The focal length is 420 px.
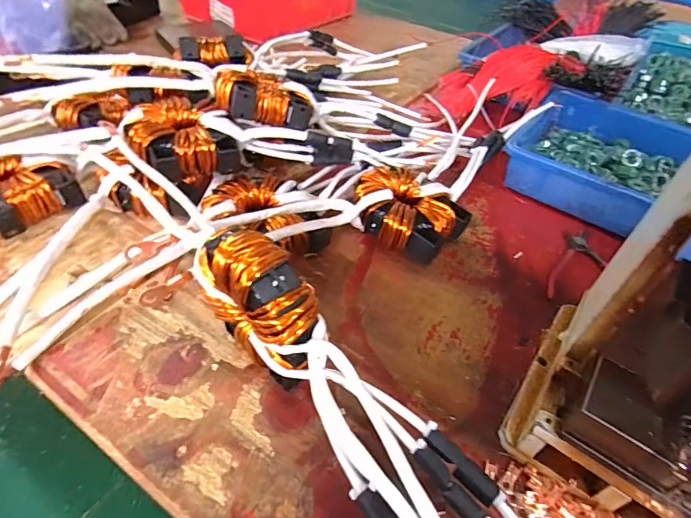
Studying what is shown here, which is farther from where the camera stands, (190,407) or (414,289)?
(414,289)

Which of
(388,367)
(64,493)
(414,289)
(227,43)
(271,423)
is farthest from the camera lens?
(64,493)

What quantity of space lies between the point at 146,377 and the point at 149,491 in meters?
0.103

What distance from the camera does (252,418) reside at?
1.258 ft

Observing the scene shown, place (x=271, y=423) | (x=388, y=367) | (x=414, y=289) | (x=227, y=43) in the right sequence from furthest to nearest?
(x=227, y=43), (x=414, y=289), (x=388, y=367), (x=271, y=423)

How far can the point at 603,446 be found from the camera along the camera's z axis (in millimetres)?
315

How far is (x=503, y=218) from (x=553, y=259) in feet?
0.319

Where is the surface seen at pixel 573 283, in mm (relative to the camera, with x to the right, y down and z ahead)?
(288, 31, 520)

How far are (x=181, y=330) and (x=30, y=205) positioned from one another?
25.5 cm

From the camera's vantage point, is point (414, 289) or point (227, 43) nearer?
point (414, 289)

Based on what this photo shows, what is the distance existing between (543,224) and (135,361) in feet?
1.821

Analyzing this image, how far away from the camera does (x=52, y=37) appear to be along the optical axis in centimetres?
78.1

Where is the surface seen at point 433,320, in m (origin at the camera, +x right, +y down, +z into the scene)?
(0.102, 0.071, 0.477)

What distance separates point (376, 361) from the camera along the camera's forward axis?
435 mm

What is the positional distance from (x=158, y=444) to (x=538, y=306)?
43.0 centimetres

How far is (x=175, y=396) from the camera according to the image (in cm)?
39.3

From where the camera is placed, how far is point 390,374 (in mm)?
425

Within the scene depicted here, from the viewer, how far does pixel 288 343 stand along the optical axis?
0.327 m

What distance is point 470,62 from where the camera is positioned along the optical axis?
825 mm

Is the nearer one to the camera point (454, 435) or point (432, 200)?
point (454, 435)

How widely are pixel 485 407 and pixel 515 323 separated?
0.390 ft

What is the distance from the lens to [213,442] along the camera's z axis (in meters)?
0.366

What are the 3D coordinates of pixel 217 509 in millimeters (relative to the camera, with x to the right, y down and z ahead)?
(-100, 196, 331)
